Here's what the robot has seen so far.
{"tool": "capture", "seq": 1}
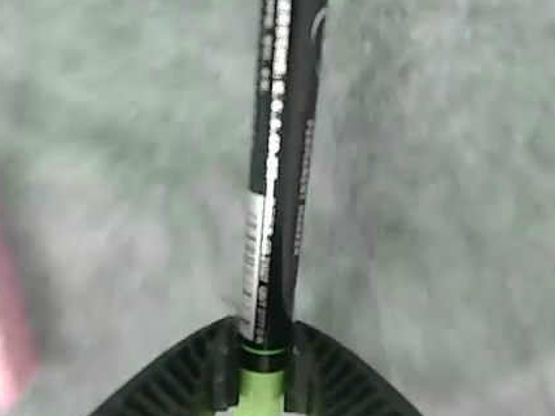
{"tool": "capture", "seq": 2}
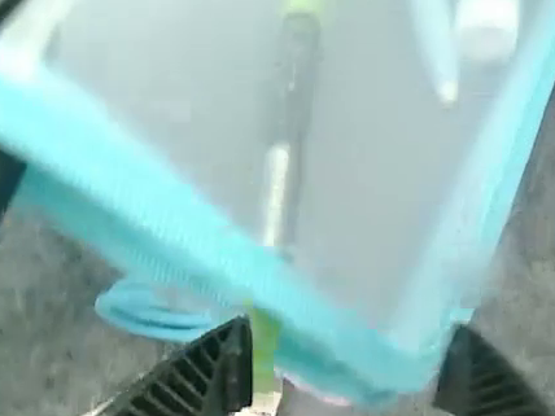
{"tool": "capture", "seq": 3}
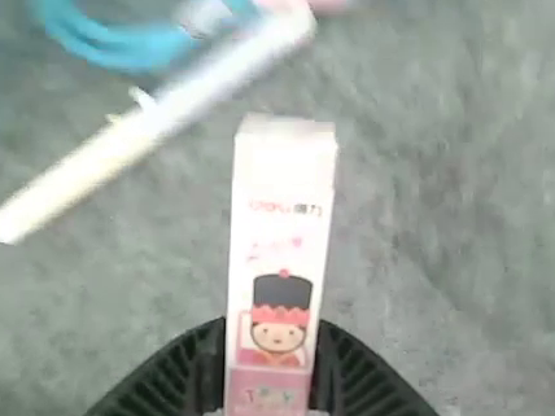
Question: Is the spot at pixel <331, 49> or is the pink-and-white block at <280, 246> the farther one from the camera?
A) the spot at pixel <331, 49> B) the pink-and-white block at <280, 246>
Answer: A)

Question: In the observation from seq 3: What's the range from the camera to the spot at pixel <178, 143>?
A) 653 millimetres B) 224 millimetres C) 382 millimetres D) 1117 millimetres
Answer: B)

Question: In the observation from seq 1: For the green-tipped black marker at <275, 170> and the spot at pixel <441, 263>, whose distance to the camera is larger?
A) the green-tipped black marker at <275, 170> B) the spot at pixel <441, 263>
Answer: B)

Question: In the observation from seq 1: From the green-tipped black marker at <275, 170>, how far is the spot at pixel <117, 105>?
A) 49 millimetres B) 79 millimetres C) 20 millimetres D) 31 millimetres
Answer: A)

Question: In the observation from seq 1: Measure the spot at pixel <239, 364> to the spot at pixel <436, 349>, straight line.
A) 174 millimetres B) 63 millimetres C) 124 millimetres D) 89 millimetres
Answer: B)

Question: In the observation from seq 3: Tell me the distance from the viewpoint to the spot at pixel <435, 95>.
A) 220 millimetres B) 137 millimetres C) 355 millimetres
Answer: A)

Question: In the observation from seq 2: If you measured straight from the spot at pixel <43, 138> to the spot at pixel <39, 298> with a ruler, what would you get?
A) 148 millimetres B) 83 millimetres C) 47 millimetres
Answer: A)

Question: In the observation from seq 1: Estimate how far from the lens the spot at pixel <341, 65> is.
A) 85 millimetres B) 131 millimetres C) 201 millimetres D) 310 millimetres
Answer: B)

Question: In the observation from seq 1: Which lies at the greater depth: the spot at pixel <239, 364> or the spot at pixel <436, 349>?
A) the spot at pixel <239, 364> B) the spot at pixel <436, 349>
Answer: B)

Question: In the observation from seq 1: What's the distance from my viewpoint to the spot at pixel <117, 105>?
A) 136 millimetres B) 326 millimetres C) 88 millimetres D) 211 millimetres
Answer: A)

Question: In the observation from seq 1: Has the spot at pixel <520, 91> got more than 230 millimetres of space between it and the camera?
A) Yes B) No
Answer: B)

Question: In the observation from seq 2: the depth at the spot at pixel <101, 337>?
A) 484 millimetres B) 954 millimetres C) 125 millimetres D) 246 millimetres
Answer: D)

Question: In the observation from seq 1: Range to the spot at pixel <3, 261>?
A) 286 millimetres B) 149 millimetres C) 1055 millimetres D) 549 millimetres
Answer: B)

